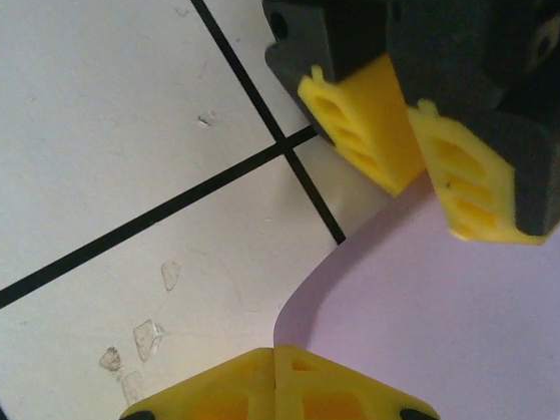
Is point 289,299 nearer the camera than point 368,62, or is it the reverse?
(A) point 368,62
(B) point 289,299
(A)
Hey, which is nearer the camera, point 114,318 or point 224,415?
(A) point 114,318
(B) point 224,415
(B)
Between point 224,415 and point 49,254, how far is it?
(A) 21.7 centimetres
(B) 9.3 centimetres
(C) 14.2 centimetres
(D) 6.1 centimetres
(D)
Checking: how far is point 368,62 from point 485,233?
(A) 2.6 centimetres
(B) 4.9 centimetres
(B)
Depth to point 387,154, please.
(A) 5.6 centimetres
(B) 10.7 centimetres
(B)
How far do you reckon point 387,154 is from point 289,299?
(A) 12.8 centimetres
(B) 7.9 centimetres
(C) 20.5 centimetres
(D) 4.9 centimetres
(D)
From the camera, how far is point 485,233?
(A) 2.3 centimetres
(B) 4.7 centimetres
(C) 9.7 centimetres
(C)
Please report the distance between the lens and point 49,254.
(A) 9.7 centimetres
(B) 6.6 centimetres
(A)
